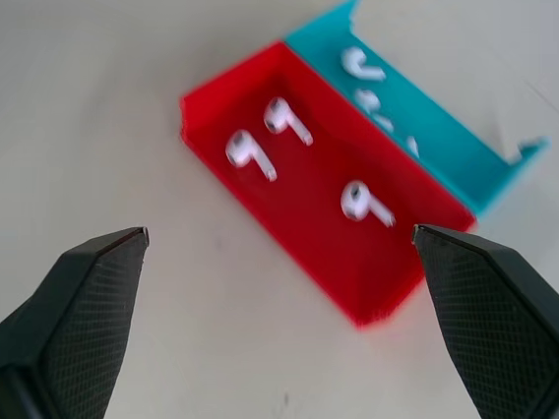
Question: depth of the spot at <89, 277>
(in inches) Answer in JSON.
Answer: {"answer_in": 2.7}

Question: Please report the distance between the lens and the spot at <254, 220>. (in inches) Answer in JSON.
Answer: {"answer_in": 8.8}

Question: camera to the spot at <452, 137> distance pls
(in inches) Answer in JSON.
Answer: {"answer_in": 10.5}

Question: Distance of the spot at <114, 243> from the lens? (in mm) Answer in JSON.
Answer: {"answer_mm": 82}

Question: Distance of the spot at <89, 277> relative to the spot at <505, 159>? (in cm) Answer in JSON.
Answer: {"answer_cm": 27.0}

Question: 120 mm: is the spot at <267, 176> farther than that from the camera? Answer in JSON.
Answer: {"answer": true}

